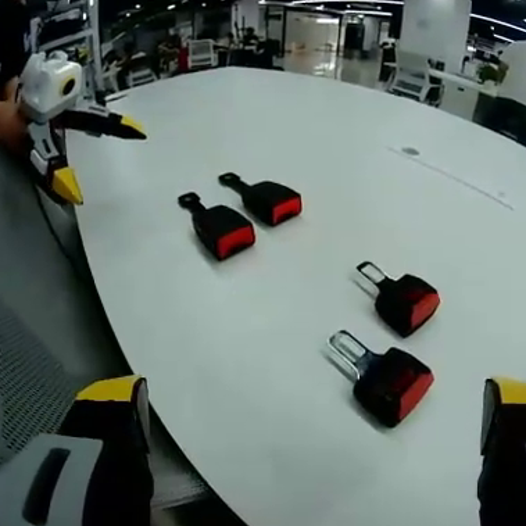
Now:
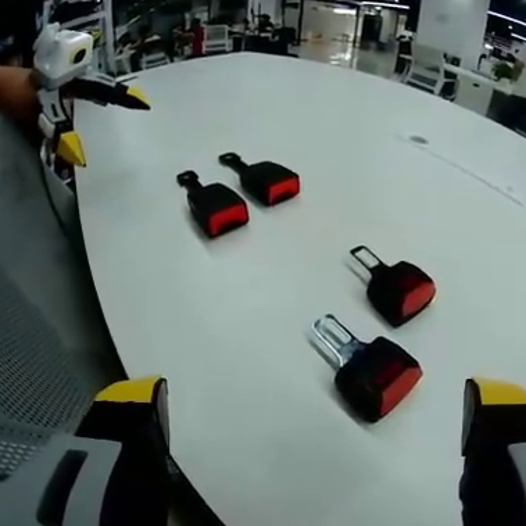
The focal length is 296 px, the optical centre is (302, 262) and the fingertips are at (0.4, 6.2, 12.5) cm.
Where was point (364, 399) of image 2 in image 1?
[382, 406]
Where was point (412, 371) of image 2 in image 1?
[425, 377]
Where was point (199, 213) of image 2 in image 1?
[205, 236]
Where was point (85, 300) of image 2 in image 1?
[94, 325]
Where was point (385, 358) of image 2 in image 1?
[399, 367]
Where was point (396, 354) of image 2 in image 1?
[409, 363]
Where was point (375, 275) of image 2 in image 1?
[382, 289]
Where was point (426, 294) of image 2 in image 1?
[432, 304]
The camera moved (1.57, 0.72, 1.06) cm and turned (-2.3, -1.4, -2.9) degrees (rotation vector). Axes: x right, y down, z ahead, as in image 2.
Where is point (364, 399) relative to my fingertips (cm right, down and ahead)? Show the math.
Match in image 1: (382, 406)
Lens distortion: too large to triangulate
Estimated depth ≈ 18.4 cm
Right of the camera ≈ 4.2 cm
Down from the camera ≈ 9.4 cm
From the fingertips = (right, down, depth) − fingertips = (4.2, 9.4, 18.4) − (0.4, 6.2, 12.5) = (3.8, 3.2, 5.9) cm
Between the fingers? no
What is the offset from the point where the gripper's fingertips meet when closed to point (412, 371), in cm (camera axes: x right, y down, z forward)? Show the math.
Match in image 1: (425, 377)
Lens distortion: too large to triangulate
Estimated depth ≈ 19.0 cm
Right of the camera ≈ 7.8 cm
Down from the camera ≈ 7.8 cm
From the fingertips = (right, down, depth) − fingertips = (7.8, 7.8, 19.0) − (0.4, 6.2, 12.5) = (7.4, 1.6, 6.5) cm
Between the fingers? no
